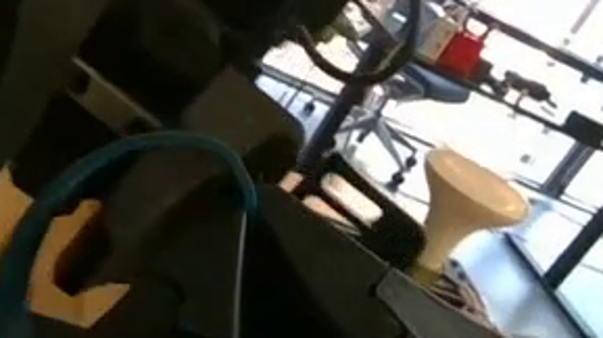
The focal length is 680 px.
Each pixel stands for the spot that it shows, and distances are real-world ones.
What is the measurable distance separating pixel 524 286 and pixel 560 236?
17.08 inches

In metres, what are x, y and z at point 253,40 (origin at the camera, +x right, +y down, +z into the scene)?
(-0.015, -0.039, 0.203)

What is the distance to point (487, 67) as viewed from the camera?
106.14 inches

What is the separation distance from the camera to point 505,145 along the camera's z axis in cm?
365.2

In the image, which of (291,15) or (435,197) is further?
(435,197)

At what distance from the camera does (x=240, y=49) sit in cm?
20.1

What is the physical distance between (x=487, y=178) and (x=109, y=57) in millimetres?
504

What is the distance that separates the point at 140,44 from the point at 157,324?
134 millimetres

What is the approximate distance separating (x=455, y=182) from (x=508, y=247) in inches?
135.35

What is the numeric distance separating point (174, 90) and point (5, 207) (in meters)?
0.372

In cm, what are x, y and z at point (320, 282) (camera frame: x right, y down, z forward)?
(0.2, 1.2, 7.4)

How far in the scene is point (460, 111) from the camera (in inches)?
139.93

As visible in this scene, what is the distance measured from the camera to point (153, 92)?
186 millimetres

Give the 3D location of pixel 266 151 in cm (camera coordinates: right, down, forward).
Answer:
(-1.1, -0.5, 19.4)

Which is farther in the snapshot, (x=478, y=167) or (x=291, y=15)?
(x=478, y=167)

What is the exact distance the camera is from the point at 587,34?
12.583 ft

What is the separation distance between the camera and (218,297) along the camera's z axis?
0.069m

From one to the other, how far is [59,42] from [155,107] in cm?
4.3

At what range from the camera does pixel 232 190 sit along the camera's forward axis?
10.3cm

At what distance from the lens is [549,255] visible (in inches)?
149.19
